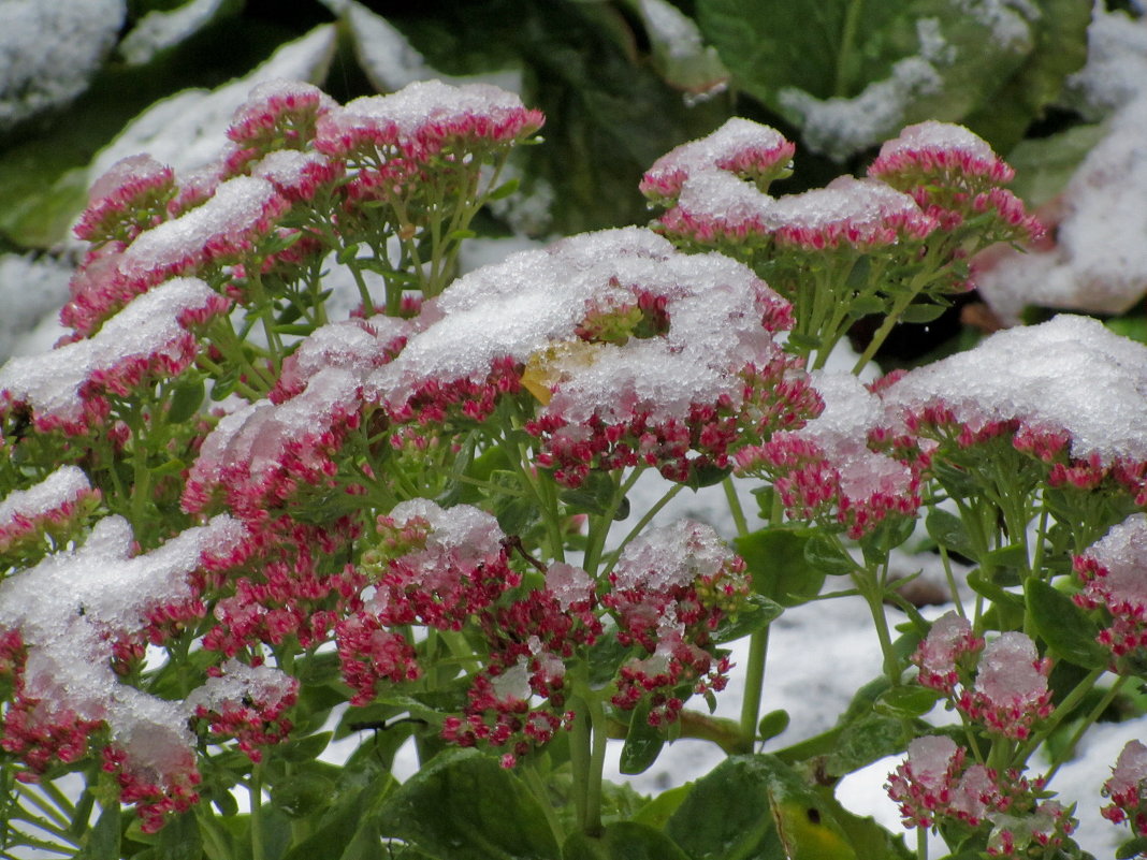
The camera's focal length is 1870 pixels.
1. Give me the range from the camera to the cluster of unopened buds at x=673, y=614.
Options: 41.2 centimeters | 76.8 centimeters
41.2 centimeters
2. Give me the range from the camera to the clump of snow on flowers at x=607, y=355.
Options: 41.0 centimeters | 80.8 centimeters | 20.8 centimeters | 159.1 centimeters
41.0 centimeters
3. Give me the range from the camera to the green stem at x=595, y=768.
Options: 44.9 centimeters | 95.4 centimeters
44.9 centimeters
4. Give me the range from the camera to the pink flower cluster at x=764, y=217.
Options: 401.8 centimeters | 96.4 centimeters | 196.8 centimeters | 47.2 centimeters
47.2 centimeters
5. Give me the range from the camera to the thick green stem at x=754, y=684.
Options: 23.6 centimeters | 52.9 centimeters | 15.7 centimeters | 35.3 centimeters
52.9 centimeters
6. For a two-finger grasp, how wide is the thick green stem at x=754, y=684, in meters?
0.006 meters
